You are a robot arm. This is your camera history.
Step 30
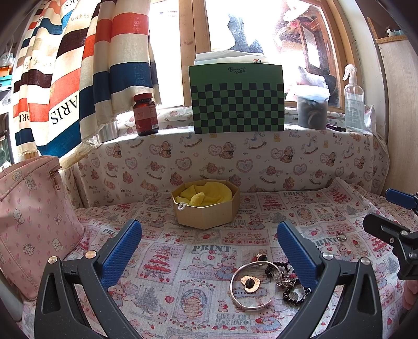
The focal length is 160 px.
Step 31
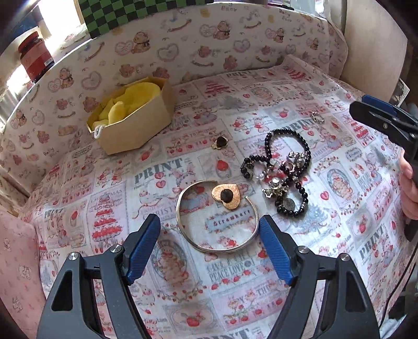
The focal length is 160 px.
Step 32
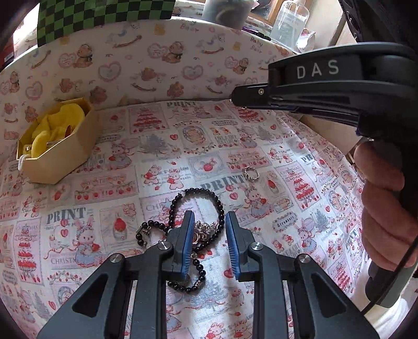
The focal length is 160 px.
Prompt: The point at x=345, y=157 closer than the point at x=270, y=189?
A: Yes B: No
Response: B

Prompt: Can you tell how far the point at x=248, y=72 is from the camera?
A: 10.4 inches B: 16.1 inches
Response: A

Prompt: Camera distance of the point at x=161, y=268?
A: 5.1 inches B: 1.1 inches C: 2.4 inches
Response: C

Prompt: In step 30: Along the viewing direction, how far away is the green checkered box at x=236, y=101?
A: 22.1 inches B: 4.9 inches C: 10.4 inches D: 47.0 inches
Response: C

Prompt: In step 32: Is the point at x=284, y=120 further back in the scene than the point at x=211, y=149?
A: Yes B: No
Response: A

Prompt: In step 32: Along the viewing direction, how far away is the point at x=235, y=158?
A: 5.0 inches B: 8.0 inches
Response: B

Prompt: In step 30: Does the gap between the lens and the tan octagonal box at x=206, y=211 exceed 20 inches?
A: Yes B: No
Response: B

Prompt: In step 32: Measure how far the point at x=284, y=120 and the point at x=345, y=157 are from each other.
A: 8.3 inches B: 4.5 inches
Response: A

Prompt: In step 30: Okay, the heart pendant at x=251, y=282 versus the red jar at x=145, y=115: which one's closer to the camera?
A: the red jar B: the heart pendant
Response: B

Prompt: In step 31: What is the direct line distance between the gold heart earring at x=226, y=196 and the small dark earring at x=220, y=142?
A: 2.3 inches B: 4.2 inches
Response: A

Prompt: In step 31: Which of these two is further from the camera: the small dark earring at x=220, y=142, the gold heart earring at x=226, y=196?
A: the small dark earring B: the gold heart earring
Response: A

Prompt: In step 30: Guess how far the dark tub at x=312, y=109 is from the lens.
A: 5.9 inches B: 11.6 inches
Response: B

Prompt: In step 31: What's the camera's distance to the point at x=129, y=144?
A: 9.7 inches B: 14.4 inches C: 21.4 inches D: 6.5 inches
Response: D

